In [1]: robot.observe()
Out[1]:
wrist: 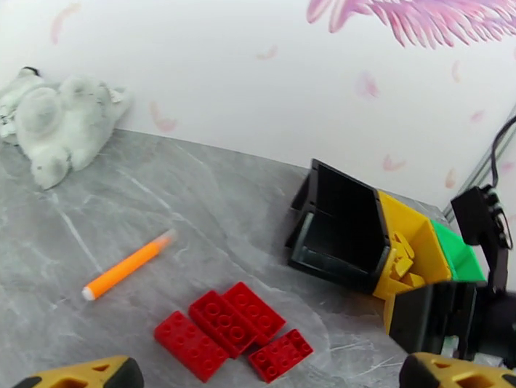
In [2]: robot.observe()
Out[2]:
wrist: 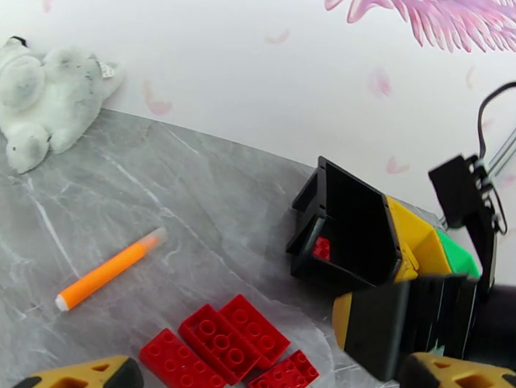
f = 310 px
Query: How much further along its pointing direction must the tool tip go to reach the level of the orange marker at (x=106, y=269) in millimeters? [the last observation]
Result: 128 mm from the fingertips.
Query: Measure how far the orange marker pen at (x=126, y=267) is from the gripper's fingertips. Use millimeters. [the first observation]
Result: About 241 mm.
